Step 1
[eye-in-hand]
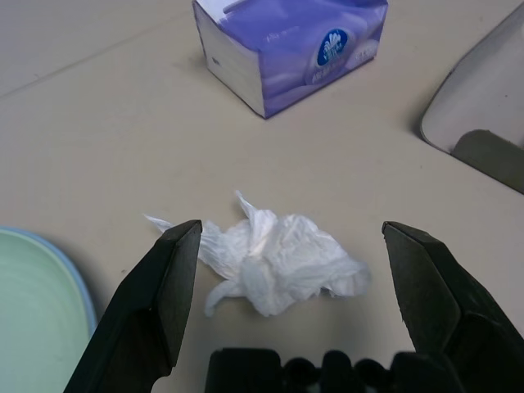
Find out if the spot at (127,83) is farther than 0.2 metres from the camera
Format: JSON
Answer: {"value": true}
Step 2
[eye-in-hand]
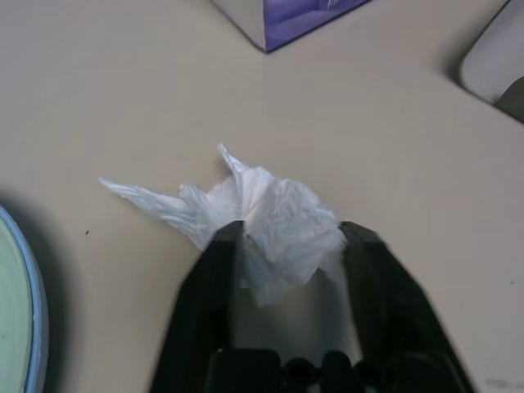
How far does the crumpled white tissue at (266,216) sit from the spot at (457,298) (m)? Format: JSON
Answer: {"value_m": 0.081}
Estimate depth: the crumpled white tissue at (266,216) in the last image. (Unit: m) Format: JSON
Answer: {"value_m": 0.126}
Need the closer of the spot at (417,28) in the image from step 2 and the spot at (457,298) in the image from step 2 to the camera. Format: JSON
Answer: {"value": "spot at (457,298) in the image from step 2"}
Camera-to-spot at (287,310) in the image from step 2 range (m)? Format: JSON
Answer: {"value_m": 0.129}
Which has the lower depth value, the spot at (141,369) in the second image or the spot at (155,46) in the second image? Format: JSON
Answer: {"value": "spot at (141,369) in the second image"}
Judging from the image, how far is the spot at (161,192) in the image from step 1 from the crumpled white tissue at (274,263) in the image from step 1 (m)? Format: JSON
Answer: {"value_m": 0.098}
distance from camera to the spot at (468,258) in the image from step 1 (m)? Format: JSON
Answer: {"value_m": 0.167}
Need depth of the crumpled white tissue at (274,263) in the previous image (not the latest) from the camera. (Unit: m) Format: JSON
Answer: {"value_m": 0.156}
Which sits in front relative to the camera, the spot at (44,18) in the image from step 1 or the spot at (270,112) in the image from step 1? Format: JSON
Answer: {"value": "spot at (270,112) in the image from step 1"}
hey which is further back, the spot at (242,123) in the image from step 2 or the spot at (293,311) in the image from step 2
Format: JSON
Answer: {"value": "spot at (242,123) in the image from step 2"}
